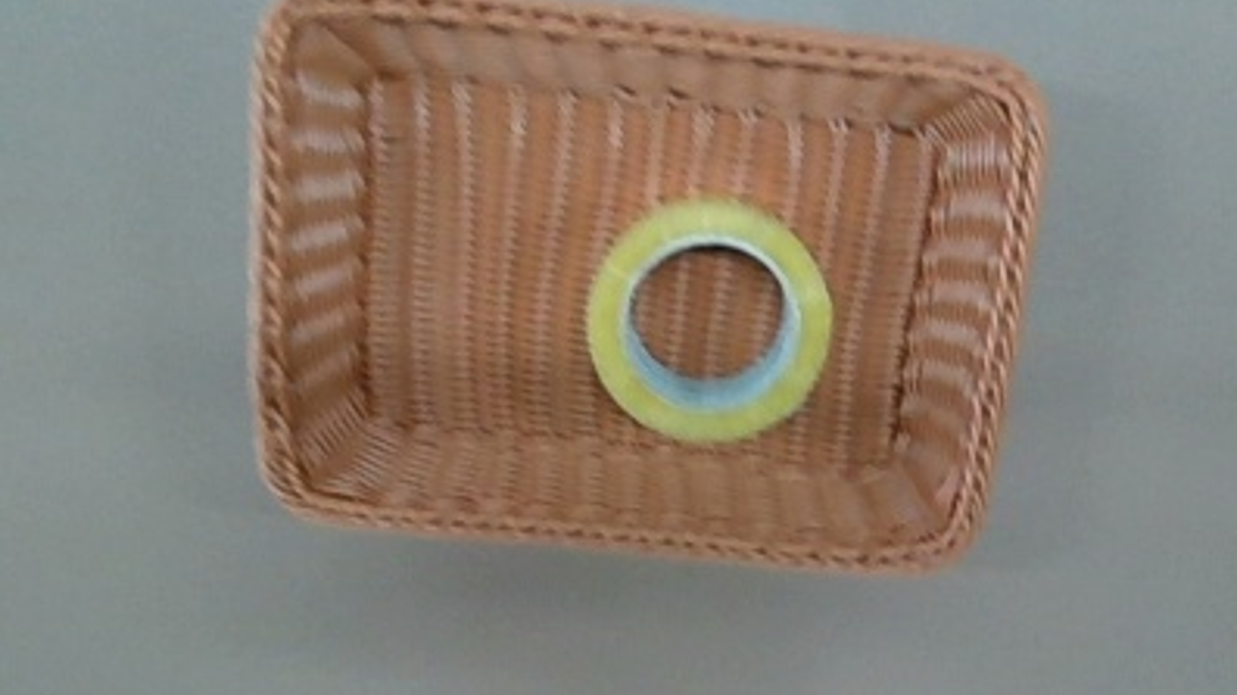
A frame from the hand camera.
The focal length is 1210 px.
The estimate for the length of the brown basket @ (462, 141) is 13.4 in.
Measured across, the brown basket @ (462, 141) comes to 9.4 in.
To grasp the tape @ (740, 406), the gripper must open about 4.4 in.
